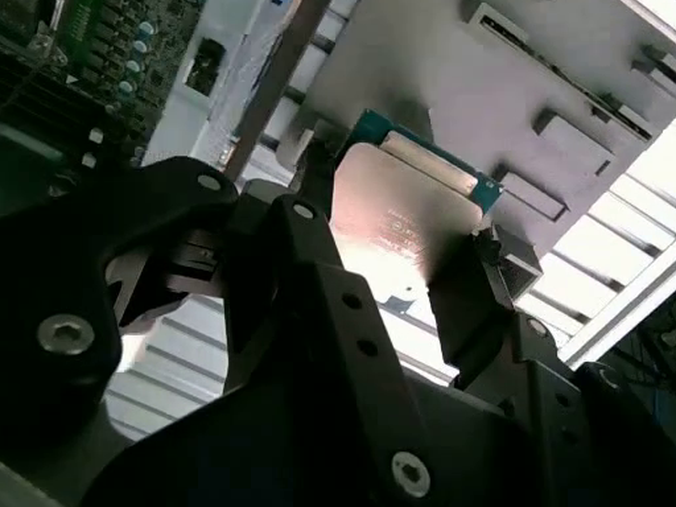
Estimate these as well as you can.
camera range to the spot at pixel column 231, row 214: 4.3 inches
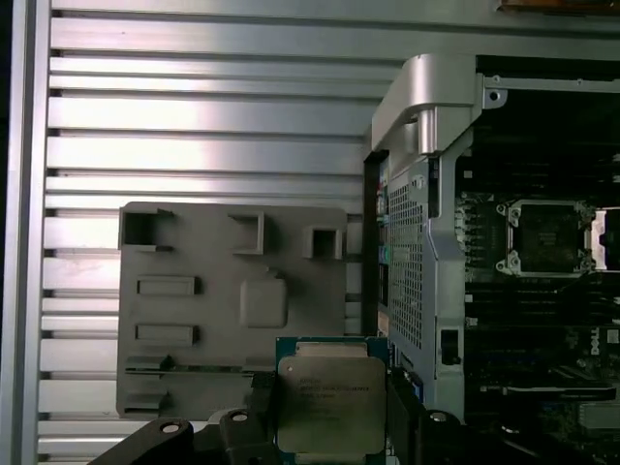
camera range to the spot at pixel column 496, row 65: 8.7 inches
